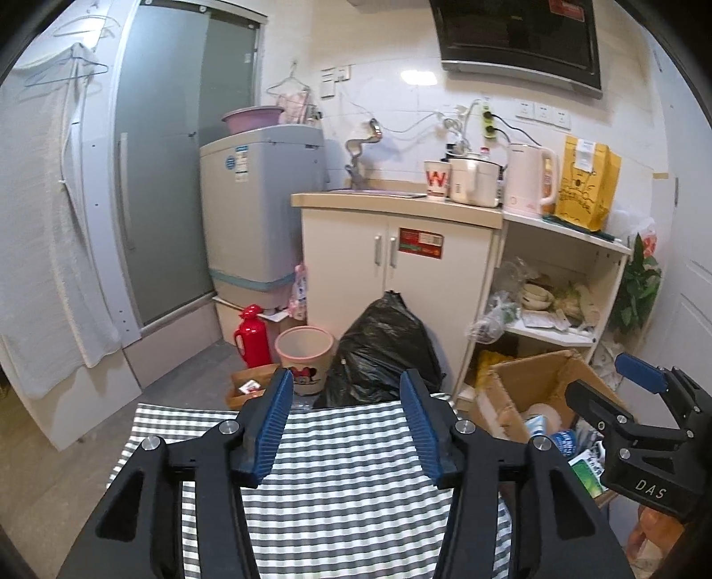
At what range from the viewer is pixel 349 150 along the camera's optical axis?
107.2 cm

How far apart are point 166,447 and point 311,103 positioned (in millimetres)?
1578

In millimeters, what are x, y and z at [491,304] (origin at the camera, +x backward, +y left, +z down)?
(-816, -482, -5)

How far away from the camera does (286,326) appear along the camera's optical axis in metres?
1.212

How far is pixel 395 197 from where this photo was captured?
791 mm

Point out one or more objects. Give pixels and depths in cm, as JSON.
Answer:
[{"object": "table", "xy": [338, 499], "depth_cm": 28.9}]

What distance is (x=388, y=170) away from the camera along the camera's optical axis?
116.0 centimetres

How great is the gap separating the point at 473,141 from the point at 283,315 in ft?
3.698

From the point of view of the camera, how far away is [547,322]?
2.544ft

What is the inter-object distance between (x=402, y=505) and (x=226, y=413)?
314 mm

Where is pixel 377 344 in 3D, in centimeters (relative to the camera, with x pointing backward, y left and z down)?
(-89.0, -10.3, 12.5)

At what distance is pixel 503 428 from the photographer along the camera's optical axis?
0.299 metres

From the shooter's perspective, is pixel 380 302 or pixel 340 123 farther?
pixel 340 123

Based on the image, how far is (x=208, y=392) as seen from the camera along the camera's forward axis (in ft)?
3.650

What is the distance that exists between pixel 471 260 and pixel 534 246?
0.484m

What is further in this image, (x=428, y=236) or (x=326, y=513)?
(x=428, y=236)

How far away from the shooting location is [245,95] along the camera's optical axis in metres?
1.183

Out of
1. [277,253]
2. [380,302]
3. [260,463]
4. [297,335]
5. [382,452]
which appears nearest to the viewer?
[260,463]
